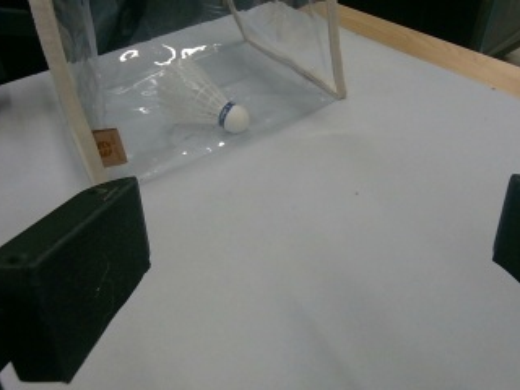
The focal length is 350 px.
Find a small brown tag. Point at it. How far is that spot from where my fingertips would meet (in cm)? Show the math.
Where the fingertips would meet: pixel (323, 215), depth ≈ 11.2 cm
Small brown tag: pixel (108, 138), depth ≈ 26.3 cm
Forward = object depth − fingertip depth = 26.3 − 11.2 = 15.1 cm
Right of the fingertips ≈ -14.9 cm
Down from the fingertips ≈ -4.8 cm
Total distance = √(forward² + right² + down²) = √(15.1² + (-14.9)² + (-4.8)²) = 21.7 cm
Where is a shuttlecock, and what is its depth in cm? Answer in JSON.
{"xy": [190, 99], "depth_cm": 34.8}
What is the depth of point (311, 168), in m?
0.295
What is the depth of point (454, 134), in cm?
31.1
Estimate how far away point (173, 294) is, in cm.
22.2
